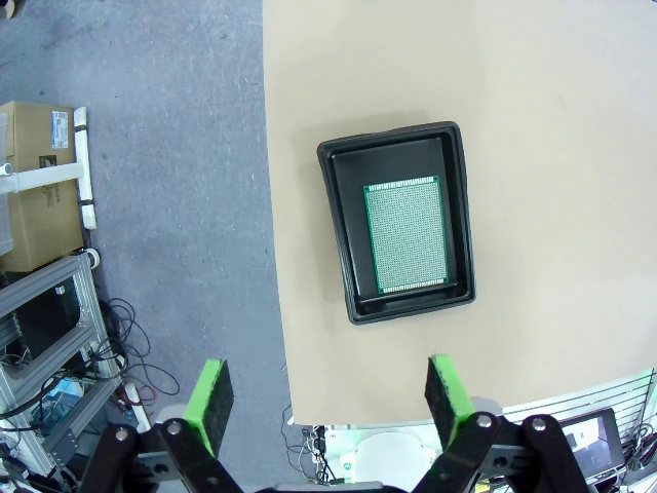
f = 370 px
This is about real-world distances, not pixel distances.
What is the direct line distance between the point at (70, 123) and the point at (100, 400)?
Estimated: 112.3 cm.
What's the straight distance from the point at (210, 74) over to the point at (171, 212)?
Estimated: 52.5 cm.
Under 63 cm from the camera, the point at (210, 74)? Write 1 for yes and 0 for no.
0
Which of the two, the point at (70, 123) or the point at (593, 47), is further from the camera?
The farther one is the point at (70, 123).
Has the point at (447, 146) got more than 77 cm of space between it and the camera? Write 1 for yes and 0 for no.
0
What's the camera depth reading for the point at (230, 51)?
Its depth is about 112.9 cm.
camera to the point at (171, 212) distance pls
129.5 cm from the camera.
